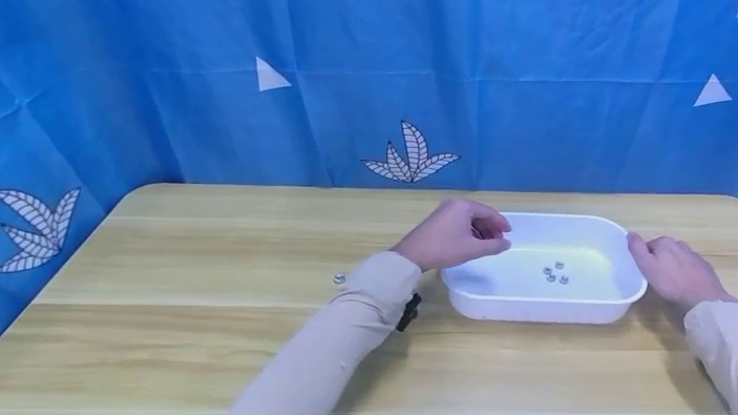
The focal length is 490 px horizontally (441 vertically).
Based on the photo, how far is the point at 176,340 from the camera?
0.60m

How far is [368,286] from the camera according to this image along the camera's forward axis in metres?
0.46

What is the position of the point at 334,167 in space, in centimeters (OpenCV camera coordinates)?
(-5.4, -7.1, 81.7)

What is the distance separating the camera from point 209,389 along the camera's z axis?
54.8 cm

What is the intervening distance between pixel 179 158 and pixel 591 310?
0.66 meters

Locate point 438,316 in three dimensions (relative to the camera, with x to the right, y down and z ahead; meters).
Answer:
(0.085, 0.146, 0.598)

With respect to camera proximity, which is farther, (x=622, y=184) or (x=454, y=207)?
(x=622, y=184)

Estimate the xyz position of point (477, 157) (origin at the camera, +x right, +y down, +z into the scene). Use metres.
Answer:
(0.165, -0.085, 0.742)

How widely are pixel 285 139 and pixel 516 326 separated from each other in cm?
45.8

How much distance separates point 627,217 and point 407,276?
1.437ft

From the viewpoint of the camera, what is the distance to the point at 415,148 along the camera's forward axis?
75.5 centimetres

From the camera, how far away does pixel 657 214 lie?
70.8 centimetres

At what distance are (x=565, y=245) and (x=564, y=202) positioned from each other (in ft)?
0.32

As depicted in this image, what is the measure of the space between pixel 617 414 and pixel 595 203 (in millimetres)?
374

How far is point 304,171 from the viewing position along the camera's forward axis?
0.83m

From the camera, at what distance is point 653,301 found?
1.885 feet

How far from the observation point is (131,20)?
0.69 m

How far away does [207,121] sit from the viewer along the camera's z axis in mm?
786

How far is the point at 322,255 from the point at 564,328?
32.6cm

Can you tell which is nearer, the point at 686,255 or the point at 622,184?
the point at 686,255
